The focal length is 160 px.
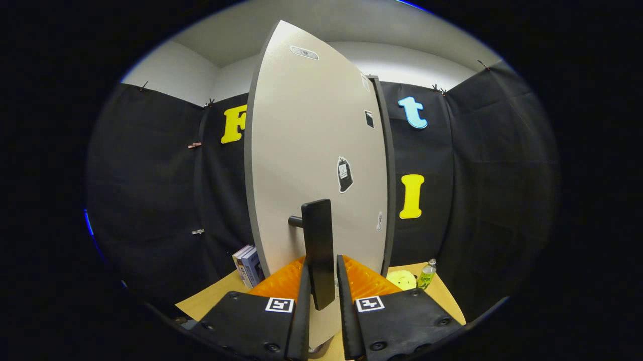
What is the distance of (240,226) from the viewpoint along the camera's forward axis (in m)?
0.933

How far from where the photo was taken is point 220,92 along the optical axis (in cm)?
101.5

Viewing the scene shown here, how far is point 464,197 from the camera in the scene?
0.773 metres

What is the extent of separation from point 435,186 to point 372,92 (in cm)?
85.0

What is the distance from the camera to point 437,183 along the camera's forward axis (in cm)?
90.3

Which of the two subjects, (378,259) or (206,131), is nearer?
(378,259)

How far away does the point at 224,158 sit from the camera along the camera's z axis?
0.966 meters

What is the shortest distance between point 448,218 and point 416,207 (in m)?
0.304

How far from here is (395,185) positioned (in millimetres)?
401

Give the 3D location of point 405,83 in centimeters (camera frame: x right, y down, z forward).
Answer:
(58.7, -87.1, 87.3)

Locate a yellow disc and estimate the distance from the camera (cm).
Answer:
[402,279], 55.1 cm

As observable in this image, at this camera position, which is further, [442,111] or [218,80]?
[218,80]

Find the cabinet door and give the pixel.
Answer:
(311, 150)

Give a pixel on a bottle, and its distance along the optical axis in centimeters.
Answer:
[426,275], 49.2 centimeters

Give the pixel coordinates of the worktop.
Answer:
[211,301]

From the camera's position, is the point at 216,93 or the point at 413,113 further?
the point at 216,93

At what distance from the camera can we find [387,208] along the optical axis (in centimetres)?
40.4

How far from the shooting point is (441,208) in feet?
2.988

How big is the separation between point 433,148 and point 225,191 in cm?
139.8

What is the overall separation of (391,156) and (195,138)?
1346 millimetres

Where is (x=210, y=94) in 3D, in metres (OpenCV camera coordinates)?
(-1.103, -1.025, 1.029)
